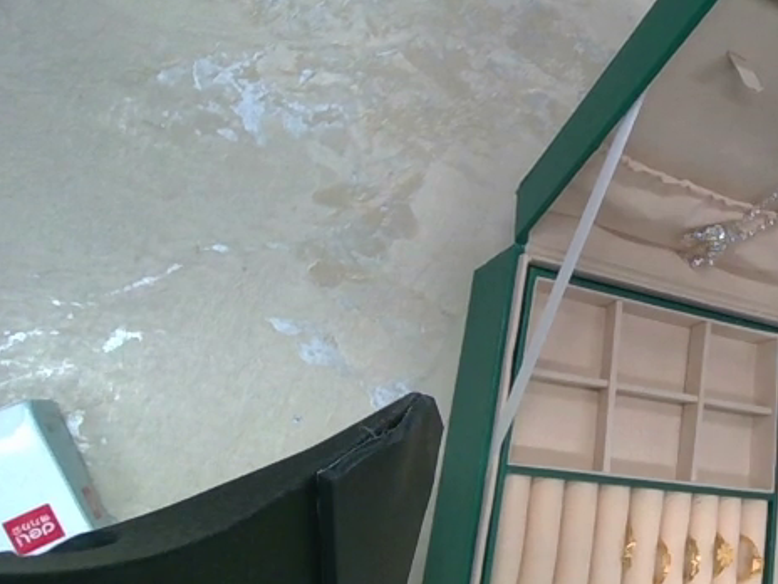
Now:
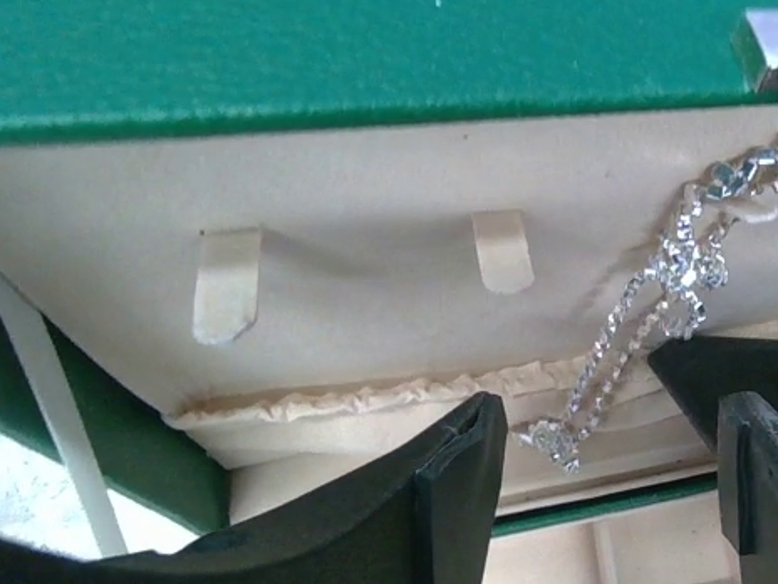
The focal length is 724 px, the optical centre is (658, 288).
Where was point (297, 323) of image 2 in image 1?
[697, 115]
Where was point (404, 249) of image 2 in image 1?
[777, 97]
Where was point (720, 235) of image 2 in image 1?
out of view
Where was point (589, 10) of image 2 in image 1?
out of view
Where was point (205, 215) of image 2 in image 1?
[747, 45]
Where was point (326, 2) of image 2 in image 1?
out of view
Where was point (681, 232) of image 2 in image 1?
out of view
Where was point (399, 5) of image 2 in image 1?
out of view
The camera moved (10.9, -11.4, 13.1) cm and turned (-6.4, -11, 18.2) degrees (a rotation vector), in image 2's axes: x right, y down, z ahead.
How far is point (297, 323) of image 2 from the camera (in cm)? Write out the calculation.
In image 1: (697, 115)
Lens distortion: small
With the camera's turn undone = (697, 115) rotated by (6.4, 11, -18.2) degrees = (768, -3)
Shift in x = 768 - 297 = 471 px
Pixels from centre = 768 - 658 = 110 px
Depth = (focal length * move right - pixels from centre * move ahead) / shift = (724 * 10.9 - 110 * 13.1) / 471 = (7891.6 - 1441) / 471 = 6450.6 / 471 = 13.7 cm
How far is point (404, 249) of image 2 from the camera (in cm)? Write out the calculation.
In image 1: (777, 97)
Lens distortion: small
With the camera's turn undone = (777, 97) rotated by (6.4, 11, -18.2) degrees = (845, -56)
Shift in x = 845 - 404 = 441 px
Pixels from centre = 845 - 658 = 187 px
Depth = (focal length * move right - pixels from centre * move ahead) / shift = (724 * 10.9 - 187 * 13.1) / 441 = (7891.6 - 2449.7) / 441 = 5441.9 / 441 = 12.3 cm
